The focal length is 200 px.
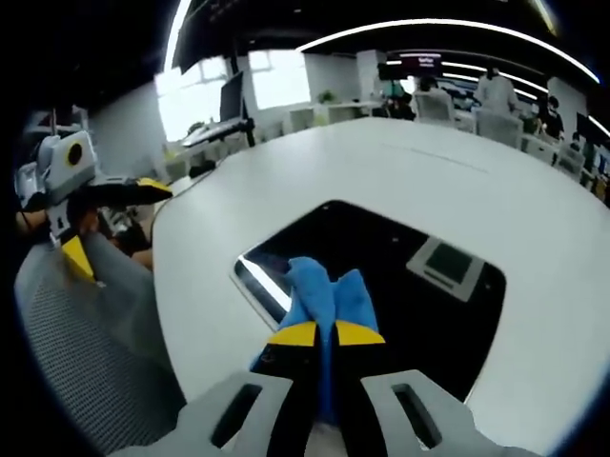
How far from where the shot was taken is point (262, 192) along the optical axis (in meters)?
0.331

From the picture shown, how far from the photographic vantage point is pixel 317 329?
0.333 feet

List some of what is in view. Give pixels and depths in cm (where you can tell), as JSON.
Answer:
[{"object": "bunched blue cleaning cloth", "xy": [319, 291], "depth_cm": 12.3}, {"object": "grey mesh chair", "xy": [86, 352]}]

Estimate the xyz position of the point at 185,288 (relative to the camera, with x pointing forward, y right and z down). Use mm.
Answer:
(178, -139, 59)

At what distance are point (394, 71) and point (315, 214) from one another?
4.058 m

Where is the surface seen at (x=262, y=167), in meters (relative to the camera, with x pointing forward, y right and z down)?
(0.454, -0.126, -0.160)

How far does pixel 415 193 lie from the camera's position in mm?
262

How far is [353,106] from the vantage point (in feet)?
10.972

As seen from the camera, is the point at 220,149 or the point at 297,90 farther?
the point at 297,90

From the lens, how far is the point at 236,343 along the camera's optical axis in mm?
128

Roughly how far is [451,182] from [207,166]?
0.639 meters

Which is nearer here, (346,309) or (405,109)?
(346,309)

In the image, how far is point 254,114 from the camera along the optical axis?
4.056 metres

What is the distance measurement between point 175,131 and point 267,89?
2397mm

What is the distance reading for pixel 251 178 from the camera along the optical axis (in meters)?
0.402

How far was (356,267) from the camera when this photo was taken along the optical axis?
169mm

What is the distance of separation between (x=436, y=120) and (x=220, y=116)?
193.3 cm

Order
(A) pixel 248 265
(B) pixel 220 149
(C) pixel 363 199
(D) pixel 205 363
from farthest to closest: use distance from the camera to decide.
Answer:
(B) pixel 220 149
(C) pixel 363 199
(A) pixel 248 265
(D) pixel 205 363
